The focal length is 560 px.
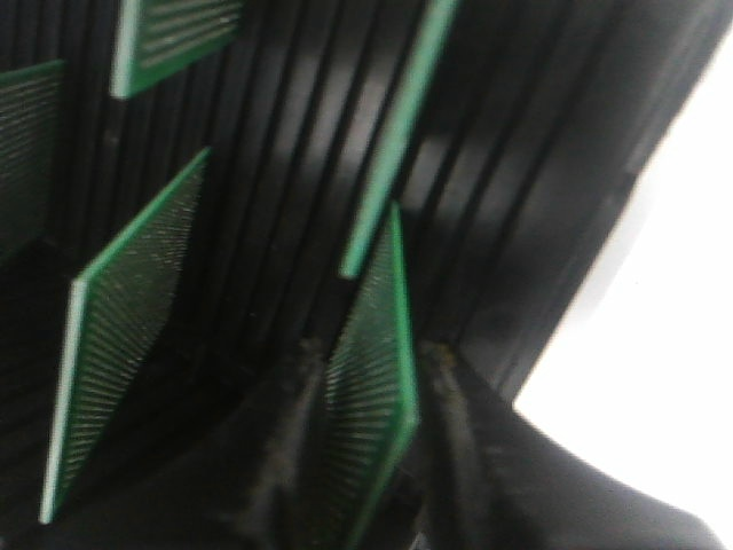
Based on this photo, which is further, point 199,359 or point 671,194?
point 199,359

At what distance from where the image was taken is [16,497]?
123mm

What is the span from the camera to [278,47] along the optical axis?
142mm

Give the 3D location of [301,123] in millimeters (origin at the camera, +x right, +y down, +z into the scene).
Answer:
(-17, -32, 144)

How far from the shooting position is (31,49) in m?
0.175

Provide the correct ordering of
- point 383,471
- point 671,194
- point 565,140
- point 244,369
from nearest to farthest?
point 383,471
point 565,140
point 671,194
point 244,369

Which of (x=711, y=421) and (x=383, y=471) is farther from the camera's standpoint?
(x=711, y=421)

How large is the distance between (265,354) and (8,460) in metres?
0.067

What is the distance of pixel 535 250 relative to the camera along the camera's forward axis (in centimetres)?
12.9

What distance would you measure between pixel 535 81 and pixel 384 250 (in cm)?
4.9

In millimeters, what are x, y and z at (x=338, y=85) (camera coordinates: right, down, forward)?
(-7, -41, 139)

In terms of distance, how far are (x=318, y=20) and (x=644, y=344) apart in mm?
118

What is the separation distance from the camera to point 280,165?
15.0 centimetres

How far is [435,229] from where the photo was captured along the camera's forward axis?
0.450ft

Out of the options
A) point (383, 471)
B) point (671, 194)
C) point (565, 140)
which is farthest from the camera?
point (671, 194)

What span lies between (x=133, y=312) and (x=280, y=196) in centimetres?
4.7

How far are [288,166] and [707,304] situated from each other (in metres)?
0.113

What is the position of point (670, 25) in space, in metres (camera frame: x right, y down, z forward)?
(0.057, -0.042, 0.107)

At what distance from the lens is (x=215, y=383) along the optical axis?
0.175m

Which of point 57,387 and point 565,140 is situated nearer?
point 565,140

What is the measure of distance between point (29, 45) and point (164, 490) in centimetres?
16.4

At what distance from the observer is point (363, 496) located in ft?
0.258

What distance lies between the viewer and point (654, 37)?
0.358ft
